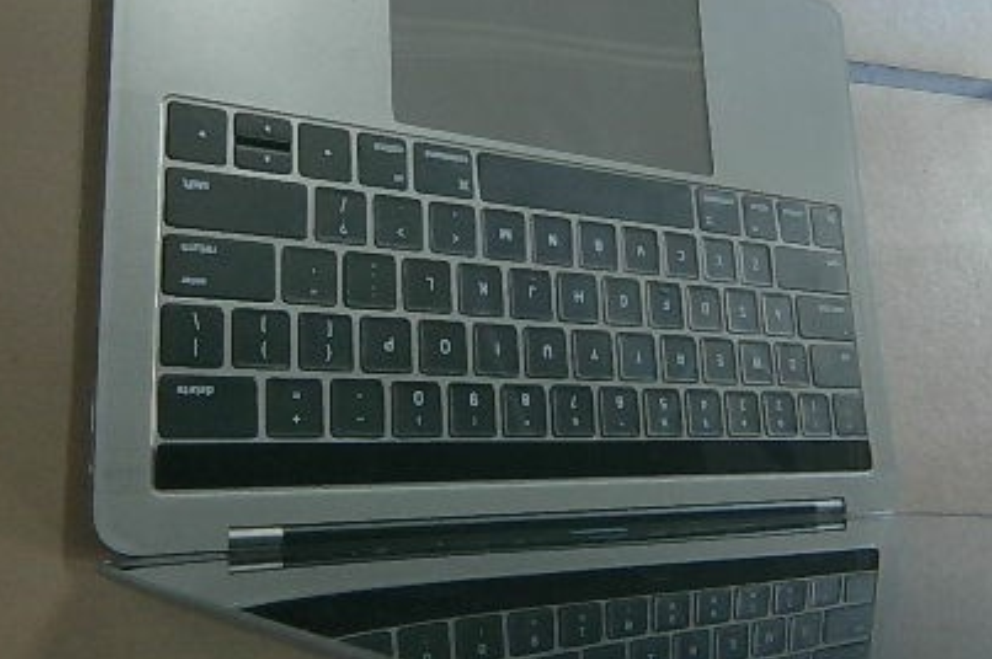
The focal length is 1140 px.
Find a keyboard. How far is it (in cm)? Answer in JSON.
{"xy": [395, 308], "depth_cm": 34.2}
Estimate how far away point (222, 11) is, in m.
0.330
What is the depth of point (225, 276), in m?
0.312
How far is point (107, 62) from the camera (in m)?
0.314
